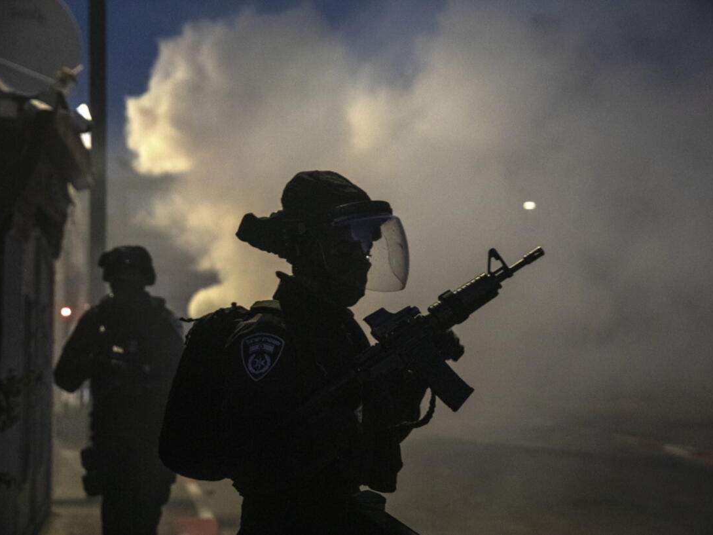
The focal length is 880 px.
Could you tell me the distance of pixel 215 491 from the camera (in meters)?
8.36

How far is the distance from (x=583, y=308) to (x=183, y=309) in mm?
41673

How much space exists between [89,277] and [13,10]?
3.99m

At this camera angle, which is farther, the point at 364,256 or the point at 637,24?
the point at 637,24

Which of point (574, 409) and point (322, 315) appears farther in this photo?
point (574, 409)

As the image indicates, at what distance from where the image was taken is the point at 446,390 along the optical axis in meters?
2.20

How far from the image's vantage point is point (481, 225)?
16039 millimetres

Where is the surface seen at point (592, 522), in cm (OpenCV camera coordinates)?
(166, 179, 614)

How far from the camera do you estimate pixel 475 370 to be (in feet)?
51.7

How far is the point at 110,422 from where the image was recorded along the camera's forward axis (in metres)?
4.29

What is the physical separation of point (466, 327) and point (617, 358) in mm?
2775

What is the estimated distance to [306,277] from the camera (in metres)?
2.20

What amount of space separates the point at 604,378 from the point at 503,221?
3.33 m

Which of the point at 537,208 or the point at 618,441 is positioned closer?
the point at 618,441

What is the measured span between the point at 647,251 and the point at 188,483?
384 inches

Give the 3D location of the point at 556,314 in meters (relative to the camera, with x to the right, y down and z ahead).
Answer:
(3.69, 0.87, 16.20)

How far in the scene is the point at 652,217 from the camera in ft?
49.1

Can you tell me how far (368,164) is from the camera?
1662 centimetres

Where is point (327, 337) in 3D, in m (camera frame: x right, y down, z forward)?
(-0.07, 0.16, 2.07)

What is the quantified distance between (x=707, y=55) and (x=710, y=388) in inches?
208

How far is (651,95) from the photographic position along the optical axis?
562 inches

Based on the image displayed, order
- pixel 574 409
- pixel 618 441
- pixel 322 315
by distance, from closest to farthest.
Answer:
pixel 322 315 → pixel 618 441 → pixel 574 409

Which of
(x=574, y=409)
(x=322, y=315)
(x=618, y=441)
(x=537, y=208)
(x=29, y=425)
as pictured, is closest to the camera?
(x=322, y=315)
